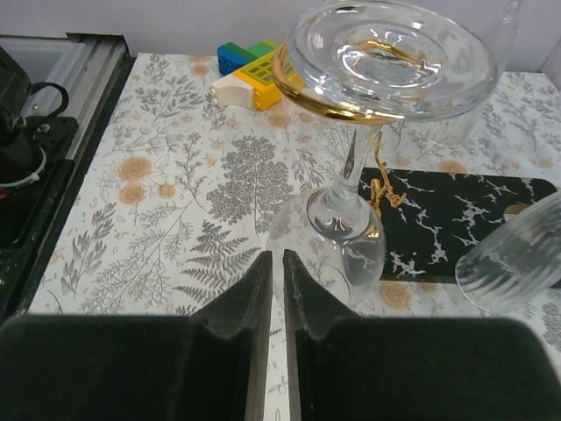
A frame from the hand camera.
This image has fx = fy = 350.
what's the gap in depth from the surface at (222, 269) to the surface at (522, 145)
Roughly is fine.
0.14 m.
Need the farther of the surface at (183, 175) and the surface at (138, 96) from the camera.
The surface at (138, 96).
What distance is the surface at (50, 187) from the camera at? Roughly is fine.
0.40 m.
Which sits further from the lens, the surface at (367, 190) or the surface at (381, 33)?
The surface at (367, 190).
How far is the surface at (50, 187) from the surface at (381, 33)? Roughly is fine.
0.41 m.
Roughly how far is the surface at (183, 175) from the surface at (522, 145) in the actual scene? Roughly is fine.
0.47 m.
